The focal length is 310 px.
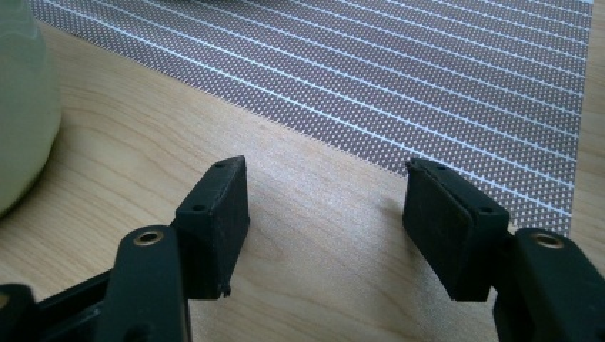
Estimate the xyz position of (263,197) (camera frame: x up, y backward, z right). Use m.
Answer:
(-0.010, -0.113, -0.014)

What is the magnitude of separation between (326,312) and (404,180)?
5.5cm

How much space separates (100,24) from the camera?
0.159m

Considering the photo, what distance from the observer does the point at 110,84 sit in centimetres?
13.9

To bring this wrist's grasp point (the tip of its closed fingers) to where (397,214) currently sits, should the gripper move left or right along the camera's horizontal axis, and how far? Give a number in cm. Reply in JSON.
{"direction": "right", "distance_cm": 2.5}

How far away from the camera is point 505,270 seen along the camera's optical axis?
0.212 ft

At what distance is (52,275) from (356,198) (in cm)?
10.4

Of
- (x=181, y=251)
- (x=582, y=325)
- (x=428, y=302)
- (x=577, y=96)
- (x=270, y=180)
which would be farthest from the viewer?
(x=577, y=96)

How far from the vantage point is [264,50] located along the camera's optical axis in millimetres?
151

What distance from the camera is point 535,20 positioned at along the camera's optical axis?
0.537 ft

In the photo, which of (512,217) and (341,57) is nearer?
(512,217)

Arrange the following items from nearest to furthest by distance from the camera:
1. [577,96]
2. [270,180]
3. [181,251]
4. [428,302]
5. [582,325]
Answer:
[582,325], [181,251], [428,302], [270,180], [577,96]

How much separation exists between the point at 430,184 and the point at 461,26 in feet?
0.406

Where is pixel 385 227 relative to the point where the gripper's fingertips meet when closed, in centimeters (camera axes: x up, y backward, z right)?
(-1.3, 0.5, 2.1)

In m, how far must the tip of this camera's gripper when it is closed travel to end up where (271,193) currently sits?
0.020

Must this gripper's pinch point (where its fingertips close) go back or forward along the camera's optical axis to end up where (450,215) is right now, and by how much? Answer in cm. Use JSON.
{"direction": "back", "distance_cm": 4.0}

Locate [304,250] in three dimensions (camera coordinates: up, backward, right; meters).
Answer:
(-0.026, -0.104, 0.001)

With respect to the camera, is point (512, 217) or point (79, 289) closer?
point (79, 289)

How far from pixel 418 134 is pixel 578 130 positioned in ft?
0.223

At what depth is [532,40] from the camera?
0.156m

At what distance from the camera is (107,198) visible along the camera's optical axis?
0.112 m

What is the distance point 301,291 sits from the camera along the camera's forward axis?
0.319ft

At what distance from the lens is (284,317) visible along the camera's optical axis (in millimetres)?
94

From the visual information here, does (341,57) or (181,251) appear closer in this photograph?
(181,251)

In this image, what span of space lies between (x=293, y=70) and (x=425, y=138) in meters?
0.067

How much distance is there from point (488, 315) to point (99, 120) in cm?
15.9

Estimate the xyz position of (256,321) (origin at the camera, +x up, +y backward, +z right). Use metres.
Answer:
(-0.045, -0.093, -0.014)
